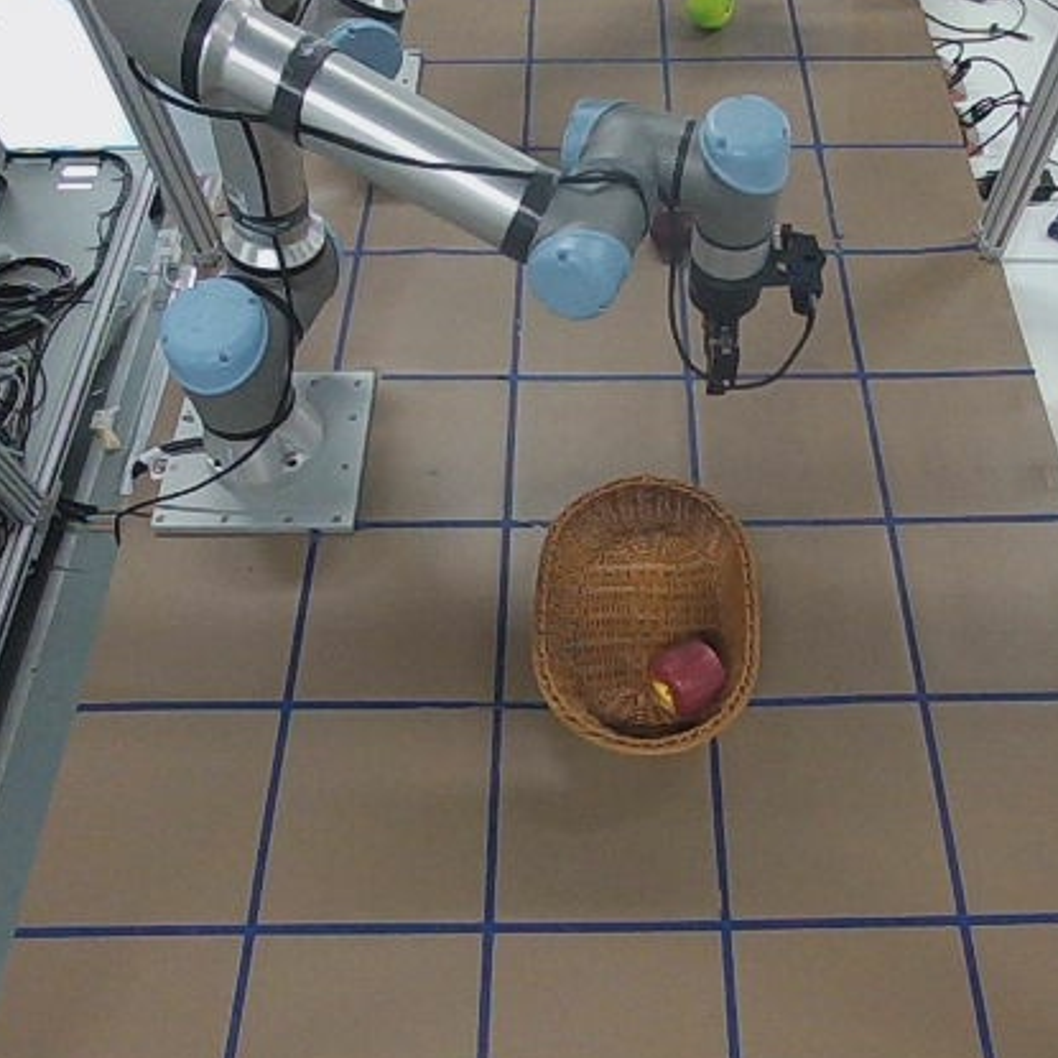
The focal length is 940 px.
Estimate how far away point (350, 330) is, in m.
1.347
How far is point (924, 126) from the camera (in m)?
1.564
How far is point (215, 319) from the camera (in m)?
1.029
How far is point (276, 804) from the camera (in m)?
1.009
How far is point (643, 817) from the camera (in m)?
1.001
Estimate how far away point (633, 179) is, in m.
0.773
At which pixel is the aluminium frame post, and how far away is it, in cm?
(1036, 159), 125.5 cm
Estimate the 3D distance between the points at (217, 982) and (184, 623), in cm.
41.1
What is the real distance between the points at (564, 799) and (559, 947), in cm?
14.9
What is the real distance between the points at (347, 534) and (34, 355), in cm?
147.2
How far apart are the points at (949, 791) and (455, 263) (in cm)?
100.0
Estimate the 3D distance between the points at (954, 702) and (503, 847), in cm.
52.8
